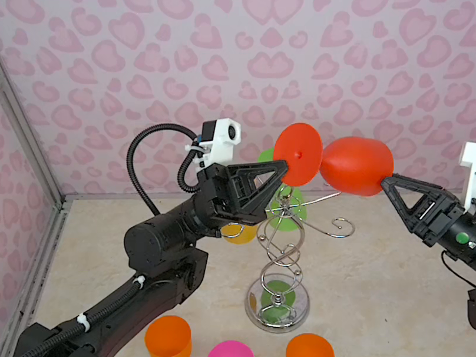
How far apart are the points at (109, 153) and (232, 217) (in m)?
0.686
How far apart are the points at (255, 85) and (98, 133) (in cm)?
41.3
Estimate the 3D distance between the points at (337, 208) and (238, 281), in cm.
36.4
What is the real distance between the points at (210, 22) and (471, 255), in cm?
68.2
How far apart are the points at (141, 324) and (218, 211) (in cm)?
17.5
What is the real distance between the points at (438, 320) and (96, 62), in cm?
94.6
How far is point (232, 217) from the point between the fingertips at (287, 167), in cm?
9.8
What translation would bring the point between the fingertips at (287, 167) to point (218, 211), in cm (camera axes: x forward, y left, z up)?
0.1, 8.5, -5.5
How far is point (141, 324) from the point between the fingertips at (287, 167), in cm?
27.0
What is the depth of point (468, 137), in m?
1.134
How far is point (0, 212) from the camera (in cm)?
100.7
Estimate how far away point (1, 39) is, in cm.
92.2
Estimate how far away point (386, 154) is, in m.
0.620
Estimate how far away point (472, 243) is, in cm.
57.1
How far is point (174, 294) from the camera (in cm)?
60.4
